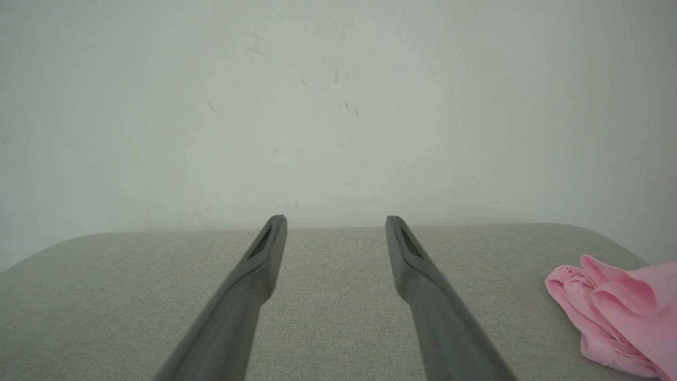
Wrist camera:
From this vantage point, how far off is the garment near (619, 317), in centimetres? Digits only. 19.7
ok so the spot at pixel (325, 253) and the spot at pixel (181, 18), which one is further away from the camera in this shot spot at pixel (181, 18)
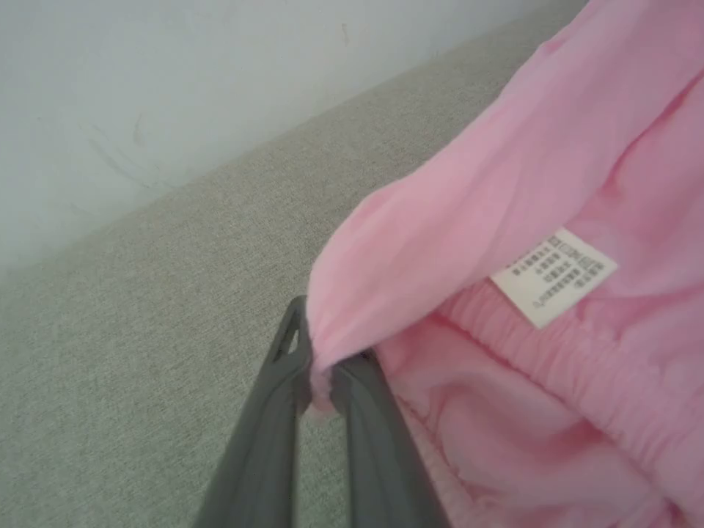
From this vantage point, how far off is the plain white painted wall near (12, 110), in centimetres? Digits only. 25.6
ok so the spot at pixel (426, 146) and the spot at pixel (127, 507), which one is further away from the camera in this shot spot at pixel (426, 146)
